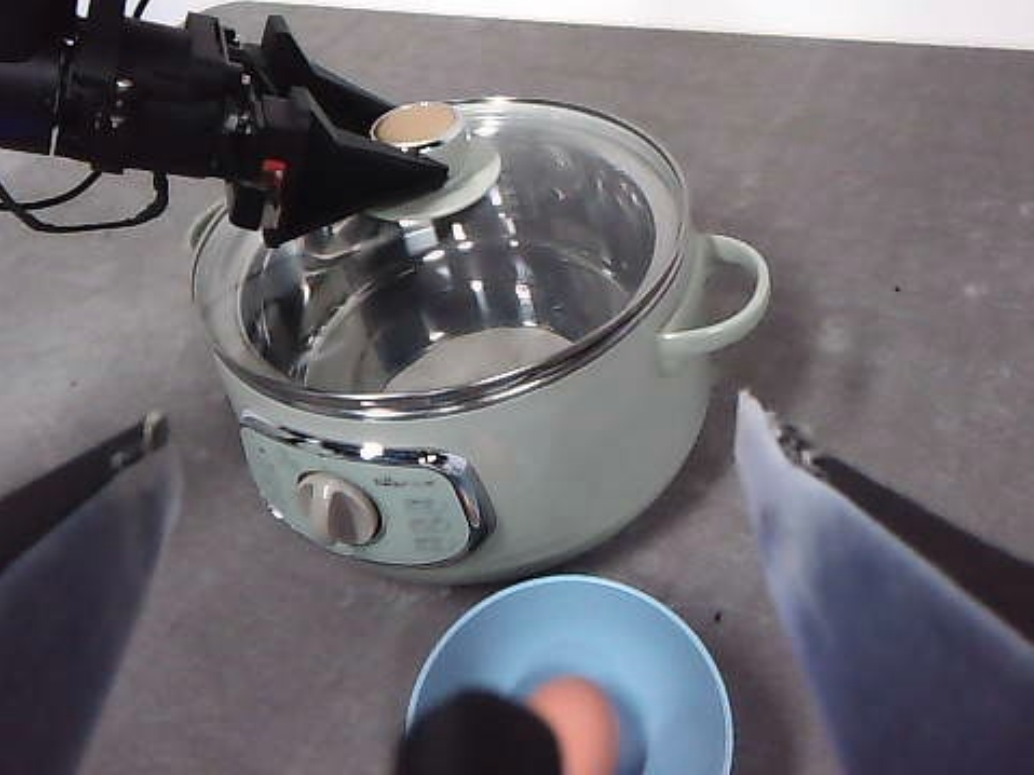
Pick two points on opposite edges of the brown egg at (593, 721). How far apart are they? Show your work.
Real size ≈ 2.5 cm
Edges: (557, 741), (614, 711)
Apparent size = sqrt((614 - 557)^2 + (741 - 711)^2) = 64 px
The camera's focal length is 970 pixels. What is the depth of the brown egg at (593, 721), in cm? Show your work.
Distance from the camera = focal length * real size / apparent size = 970 * 2.5 / 64 = 37.9 cm
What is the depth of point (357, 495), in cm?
39.8
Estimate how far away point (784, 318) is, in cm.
56.3
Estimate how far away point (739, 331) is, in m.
0.401
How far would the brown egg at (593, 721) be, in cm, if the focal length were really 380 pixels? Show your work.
Distance from the camera = focal length * real size / apparent size = 380 * 2.5 / 64 = 14.8 cm
